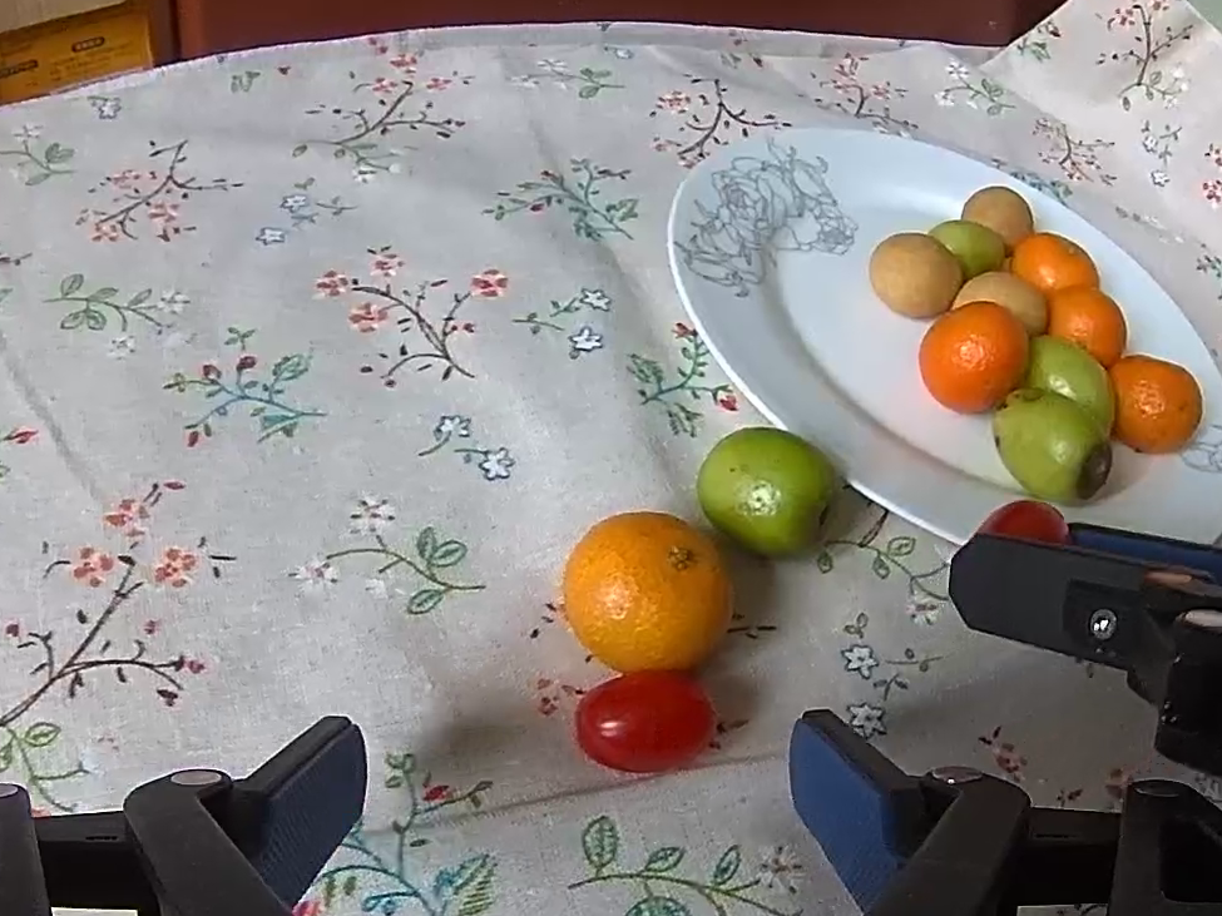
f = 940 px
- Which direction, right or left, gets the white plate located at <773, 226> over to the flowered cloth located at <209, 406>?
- left
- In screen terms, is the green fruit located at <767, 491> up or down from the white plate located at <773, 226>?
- down
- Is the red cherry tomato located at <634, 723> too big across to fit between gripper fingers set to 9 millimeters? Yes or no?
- yes
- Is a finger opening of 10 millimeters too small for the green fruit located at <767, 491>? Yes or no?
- yes
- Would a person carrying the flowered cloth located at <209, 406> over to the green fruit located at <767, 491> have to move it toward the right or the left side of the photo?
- right
